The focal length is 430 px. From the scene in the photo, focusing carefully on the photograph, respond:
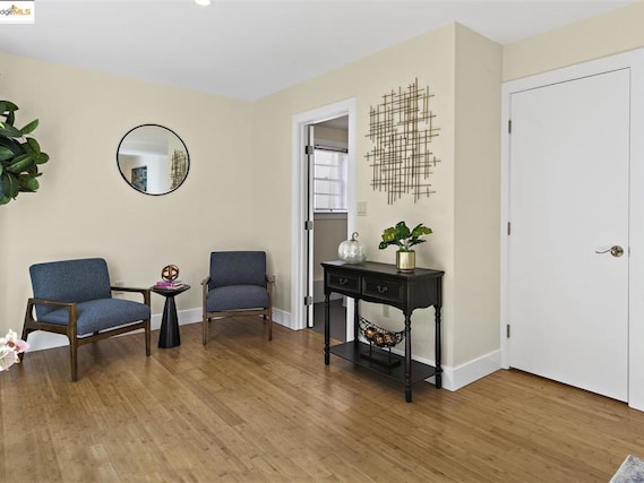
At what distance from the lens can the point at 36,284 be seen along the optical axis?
134 inches

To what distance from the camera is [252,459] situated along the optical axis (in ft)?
6.89

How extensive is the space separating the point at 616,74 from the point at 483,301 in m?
1.70

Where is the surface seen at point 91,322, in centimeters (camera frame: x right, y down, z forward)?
(-168, 59, 315)

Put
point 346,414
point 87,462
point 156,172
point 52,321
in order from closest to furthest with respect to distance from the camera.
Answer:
point 87,462 < point 346,414 < point 52,321 < point 156,172

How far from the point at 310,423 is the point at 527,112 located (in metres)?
2.61

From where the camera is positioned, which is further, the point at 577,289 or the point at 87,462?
the point at 577,289

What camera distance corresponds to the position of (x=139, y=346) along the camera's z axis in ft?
12.7

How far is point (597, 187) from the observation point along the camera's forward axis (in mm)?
2788

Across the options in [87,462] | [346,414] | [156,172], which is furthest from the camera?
[156,172]

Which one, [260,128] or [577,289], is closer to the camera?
[577,289]

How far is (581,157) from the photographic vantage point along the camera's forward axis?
112 inches

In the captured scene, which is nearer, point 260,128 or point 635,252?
point 635,252

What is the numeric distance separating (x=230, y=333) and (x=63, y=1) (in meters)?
2.96

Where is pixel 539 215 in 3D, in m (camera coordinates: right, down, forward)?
(1.56, -0.19, 3.09)

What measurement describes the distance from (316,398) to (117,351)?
1.98 metres

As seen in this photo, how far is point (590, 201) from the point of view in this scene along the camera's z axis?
9.27 ft

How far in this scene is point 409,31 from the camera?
3038 mm

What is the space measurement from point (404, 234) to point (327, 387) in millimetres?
1169

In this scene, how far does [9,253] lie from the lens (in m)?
3.59

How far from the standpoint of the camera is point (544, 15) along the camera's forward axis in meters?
2.76

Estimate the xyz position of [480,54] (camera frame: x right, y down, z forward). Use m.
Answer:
(1.13, -1.33, 3.06)

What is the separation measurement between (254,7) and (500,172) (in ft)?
6.88
